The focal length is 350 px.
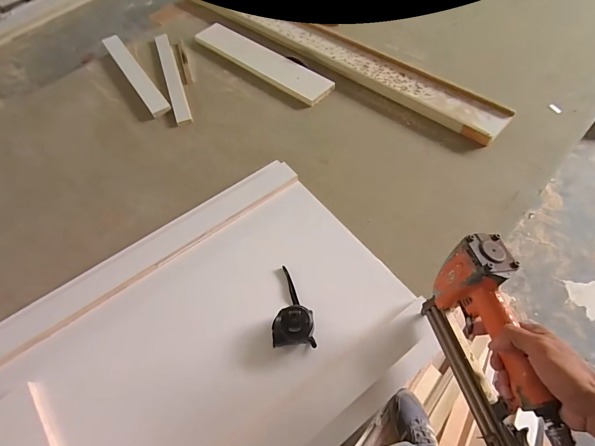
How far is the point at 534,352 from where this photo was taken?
1.186 feet

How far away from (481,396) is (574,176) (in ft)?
5.455

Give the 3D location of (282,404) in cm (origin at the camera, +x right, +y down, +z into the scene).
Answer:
(-2.2, 27.4, 52.2)

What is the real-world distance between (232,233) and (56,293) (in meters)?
0.325

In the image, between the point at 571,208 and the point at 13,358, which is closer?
the point at 13,358

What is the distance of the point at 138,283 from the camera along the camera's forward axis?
628mm

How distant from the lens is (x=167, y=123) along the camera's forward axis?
868 mm

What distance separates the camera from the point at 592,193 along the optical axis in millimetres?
1576

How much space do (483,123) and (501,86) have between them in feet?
0.618

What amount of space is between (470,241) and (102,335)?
599 mm

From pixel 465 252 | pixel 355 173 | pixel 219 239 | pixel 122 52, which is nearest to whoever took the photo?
pixel 465 252

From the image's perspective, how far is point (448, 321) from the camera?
0.500m

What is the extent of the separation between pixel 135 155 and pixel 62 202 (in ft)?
0.604

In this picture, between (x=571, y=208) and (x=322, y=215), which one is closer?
(x=322, y=215)

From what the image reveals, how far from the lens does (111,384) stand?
573 mm

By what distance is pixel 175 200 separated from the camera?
75.1 centimetres

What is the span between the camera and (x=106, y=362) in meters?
0.582

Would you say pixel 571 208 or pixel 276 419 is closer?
pixel 276 419

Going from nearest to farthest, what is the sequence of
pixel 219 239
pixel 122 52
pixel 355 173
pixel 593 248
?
1. pixel 219 239
2. pixel 355 173
3. pixel 122 52
4. pixel 593 248

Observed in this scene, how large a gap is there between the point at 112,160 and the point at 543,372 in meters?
0.866

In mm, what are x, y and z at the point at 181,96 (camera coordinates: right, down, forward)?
(-304, -334, 914)

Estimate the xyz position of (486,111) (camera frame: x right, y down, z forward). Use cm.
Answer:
(43.9, -25.8, 80.5)

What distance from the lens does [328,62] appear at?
3.094ft
